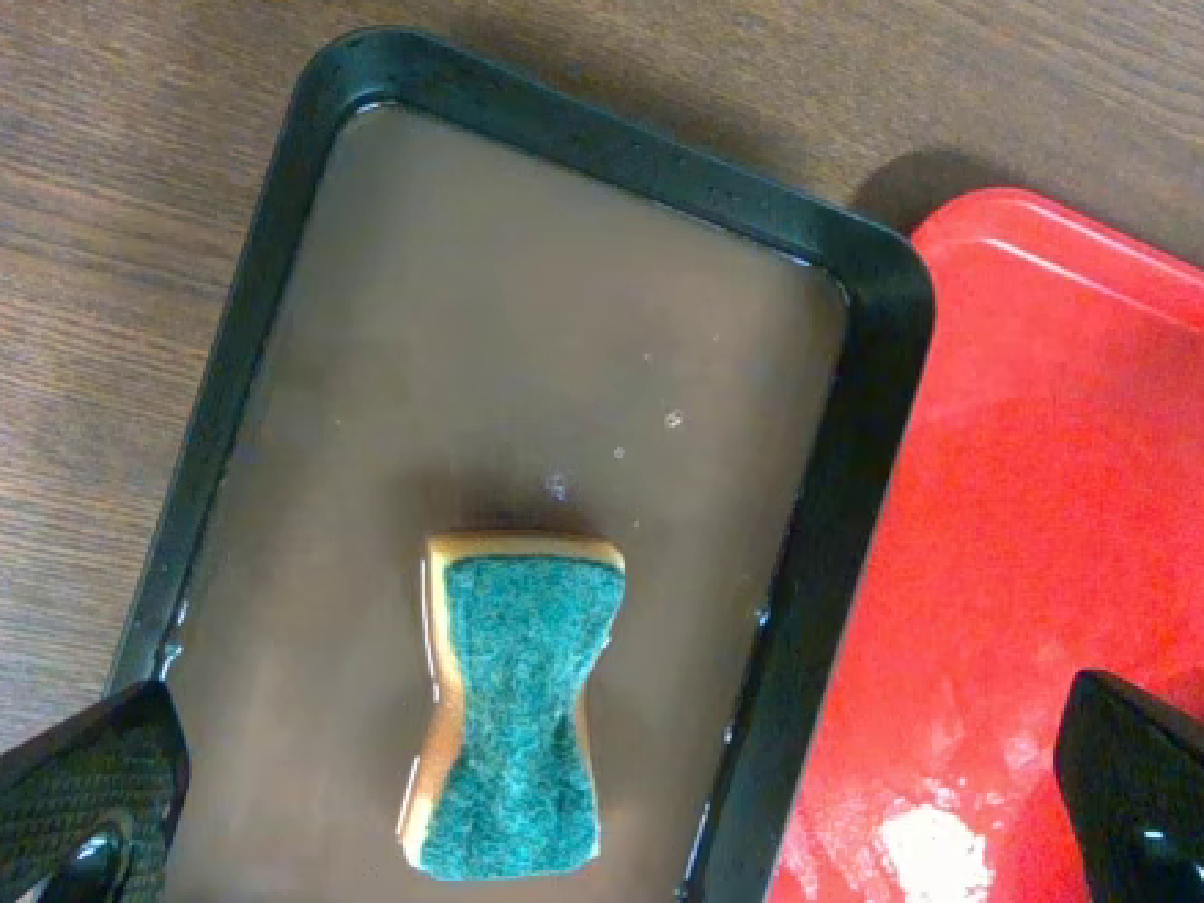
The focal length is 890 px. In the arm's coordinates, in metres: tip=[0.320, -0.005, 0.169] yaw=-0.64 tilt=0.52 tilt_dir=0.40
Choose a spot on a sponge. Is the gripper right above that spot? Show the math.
Sponge: at (525, 588)
Spot straight below the gripper: (460, 516)
Offset right in the picture ≈ 0.015 m
Offset up in the picture ≈ -0.016 m
Picture right, in the arm's axes = (cos(yaw), sin(yaw)) = (cos(-0.64), sin(-0.64)) = (0.802, -0.597)
Picture up, in the arm's axes = (-sin(yaw), cos(yaw)) = (0.597, 0.802)
Move = offset right · picture right + offset up · picture up = 0.015 · (0.802, -0.597) + (-0.016) · (0.597, 0.802) = (0.002, -0.022) m
Target = tip + move = (0.320, -0.005) + (0.002, -0.022) = (0.322, -0.027) m
Length of the move = √(0.002² + (-0.022)²) = 0.022 m
Lined up (within 0.02 m)? 0.022 ≥ 0.02, so no
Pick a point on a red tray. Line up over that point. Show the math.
Red tray: at (1128, 393)
Spot straight below the gripper: (460, 516)
Offset right in the picture ≈ 0.250 m
Offset up in the picture ≈ 0.039 m
Picture right, in the arm's axes = (cos(yaw), sin(yaw)) = (cos(-0.64), sin(-0.64)) = (0.802, -0.597)
Picture up, in the arm's axes = (-sin(yaw), cos(yaw)) = (0.597, 0.802)
Move = offset right · picture right + offset up · picture up = 0.250 · (0.802, -0.597) + 0.039 · (0.597, 0.802) = (0.224, -0.118) m
Target = tip + move = (0.320, -0.005) + (0.224, -0.118) = (0.544, -0.123) m
Length of the move = √(0.224² + (-0.118)²) = 0.253 m
Already lined up (within 0.02 m)? 0.253 ≥ 0.02, so no
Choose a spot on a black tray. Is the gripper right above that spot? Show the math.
Black tray: at (401, 67)
Spot straight below the gripper: (460, 516)
Offset right in the picture ≈ -0.019 m
Offset up in the picture ≈ 0.122 m
Picture right, in the arm's axes = (cos(yaw), sin(yaw)) = (cos(-0.64), sin(-0.64)) = (0.802, -0.597)
Picture up, in the arm's axes = (-sin(yaw), cos(yaw)) = (0.597, 0.802)
Move = offset right · picture right + offset up · picture up = -0.019 · (0.802, -0.597) + 0.122 · (0.597, 0.802) = (0.058, 0.109) m
Target = tip + move = (0.320, -0.005) + (0.058, 0.109) = (0.378, 0.104) m
Length of the move = √(0.058² + 0.109²) = 0.123 m
Lined up (within 0.02 m)? 0.123 ≥ 0.02, so no
